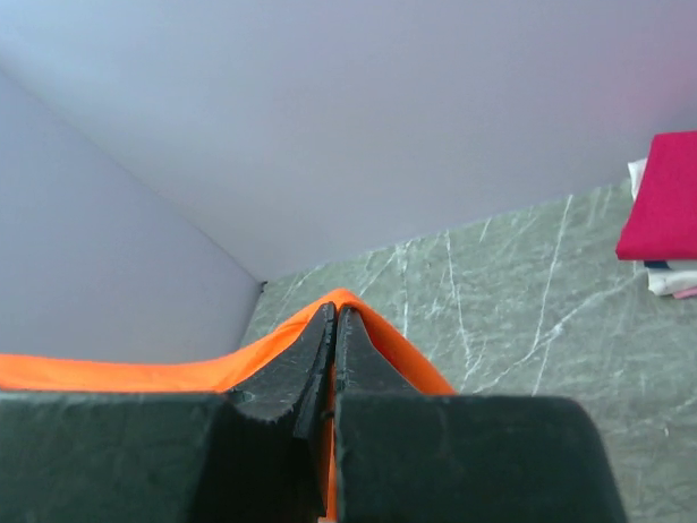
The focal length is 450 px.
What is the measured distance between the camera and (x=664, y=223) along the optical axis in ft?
1.799

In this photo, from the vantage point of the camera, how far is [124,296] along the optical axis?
0.955 metres

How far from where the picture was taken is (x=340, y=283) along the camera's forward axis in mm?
1020

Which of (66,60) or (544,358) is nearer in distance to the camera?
(544,358)

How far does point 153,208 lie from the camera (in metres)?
1.053

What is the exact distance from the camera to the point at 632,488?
1.585 ft

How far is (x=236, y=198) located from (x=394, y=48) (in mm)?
508

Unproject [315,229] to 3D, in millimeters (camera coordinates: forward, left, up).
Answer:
(1025, 75, 74)

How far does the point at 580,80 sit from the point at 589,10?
0.098 m

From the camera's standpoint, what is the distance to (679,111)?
632mm

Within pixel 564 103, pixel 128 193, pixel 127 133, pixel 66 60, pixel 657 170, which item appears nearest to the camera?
pixel 657 170

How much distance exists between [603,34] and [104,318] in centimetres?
99.3

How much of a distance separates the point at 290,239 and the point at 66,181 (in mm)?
480

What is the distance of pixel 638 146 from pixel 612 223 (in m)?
0.127

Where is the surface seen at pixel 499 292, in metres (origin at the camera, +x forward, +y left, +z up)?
(0.746, -0.254, -0.052)

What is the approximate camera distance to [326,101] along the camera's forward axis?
29.70 inches

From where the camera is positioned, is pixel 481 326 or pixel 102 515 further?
pixel 481 326

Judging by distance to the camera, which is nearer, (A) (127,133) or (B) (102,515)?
(B) (102,515)

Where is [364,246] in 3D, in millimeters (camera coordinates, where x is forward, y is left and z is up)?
(1026, -37, 35)

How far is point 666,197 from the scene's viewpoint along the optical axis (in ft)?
1.865

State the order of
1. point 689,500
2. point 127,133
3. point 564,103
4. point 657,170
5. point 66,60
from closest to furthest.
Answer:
point 689,500, point 657,170, point 564,103, point 66,60, point 127,133

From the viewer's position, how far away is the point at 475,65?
64.7cm

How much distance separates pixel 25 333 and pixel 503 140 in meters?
0.900
